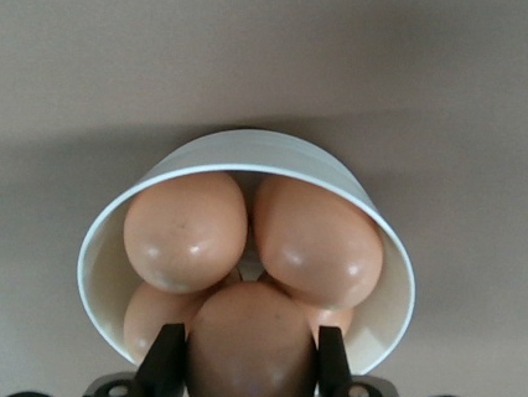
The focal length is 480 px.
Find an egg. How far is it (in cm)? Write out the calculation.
Pixel: (185, 226)
Edges: (124, 244), (245, 224)
Span in pixels = √((245 - 124)² + (244 - 224)²) = 123 px
True span ≈ 4.0 cm
Distance = focal length × true span / span in pixels = 480 × 4.0 / 123 = 15.6 cm
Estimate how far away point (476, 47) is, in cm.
16.7
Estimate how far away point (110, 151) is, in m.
0.19
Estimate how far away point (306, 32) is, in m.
0.17
